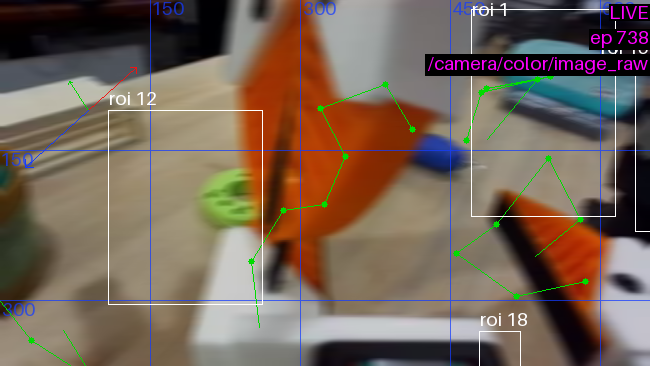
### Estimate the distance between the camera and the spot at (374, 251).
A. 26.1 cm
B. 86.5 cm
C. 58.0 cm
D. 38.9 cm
D

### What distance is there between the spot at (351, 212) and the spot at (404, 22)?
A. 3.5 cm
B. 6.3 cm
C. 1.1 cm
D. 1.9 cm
B

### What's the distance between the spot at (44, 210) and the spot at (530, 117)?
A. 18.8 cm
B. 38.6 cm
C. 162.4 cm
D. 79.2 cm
D

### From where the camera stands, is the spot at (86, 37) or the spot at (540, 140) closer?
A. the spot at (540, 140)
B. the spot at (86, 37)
A

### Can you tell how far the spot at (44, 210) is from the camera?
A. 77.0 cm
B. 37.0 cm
B

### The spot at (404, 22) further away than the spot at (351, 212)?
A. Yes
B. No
B

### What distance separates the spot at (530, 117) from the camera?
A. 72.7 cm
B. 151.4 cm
A

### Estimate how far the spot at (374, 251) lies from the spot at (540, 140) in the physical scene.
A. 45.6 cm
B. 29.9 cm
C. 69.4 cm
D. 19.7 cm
A

